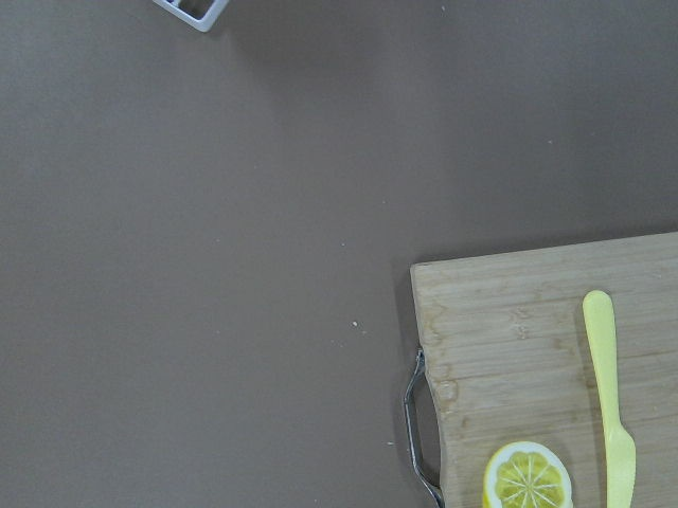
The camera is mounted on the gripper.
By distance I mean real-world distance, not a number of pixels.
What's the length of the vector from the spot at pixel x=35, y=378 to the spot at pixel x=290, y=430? ~7.5 in
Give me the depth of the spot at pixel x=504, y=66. ~15.4 in
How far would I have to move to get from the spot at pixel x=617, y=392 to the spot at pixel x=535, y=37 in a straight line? ~10.9 in
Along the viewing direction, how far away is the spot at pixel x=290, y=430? ~14.2 in
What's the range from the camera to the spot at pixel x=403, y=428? ~14.3 in
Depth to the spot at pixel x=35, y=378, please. ~14.1 in
